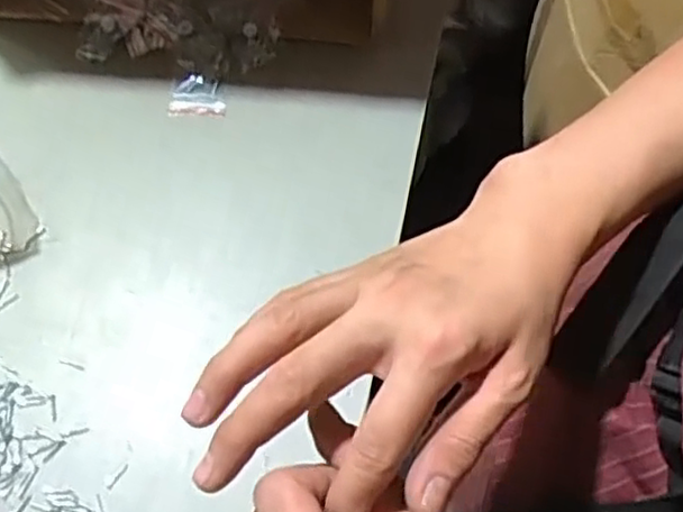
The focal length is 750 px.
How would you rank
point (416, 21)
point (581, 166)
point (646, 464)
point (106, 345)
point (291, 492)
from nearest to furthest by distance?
point (291, 492) < point (581, 166) < point (646, 464) < point (106, 345) < point (416, 21)

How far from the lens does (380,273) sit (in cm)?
30.6

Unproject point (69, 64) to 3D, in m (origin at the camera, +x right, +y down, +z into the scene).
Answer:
(-0.198, -0.139, 0.544)

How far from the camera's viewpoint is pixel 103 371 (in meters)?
0.442

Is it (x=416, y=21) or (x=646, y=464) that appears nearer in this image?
(x=646, y=464)

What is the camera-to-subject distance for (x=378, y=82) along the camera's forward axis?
539mm

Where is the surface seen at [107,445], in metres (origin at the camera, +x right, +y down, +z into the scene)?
(-0.133, 0.107, 0.425)

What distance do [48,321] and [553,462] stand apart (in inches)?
12.20

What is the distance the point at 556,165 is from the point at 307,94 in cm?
24.8

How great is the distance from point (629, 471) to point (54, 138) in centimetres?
42.0

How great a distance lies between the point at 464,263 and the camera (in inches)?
11.97

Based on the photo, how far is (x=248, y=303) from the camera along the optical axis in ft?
1.522

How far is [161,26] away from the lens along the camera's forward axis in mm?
546

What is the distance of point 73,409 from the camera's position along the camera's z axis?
43.3cm

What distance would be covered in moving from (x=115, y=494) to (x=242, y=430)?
0.170 m

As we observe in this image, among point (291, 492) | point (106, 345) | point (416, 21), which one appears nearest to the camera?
point (291, 492)

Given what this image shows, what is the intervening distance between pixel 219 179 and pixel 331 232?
83 mm

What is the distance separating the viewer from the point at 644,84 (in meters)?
0.360

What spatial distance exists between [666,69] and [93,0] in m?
0.403

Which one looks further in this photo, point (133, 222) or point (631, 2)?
point (631, 2)

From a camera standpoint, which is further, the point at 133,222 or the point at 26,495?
the point at 133,222

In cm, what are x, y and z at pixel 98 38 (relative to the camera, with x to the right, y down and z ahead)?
(-17.8, -15.9, 54.6)

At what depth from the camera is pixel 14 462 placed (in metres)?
0.419
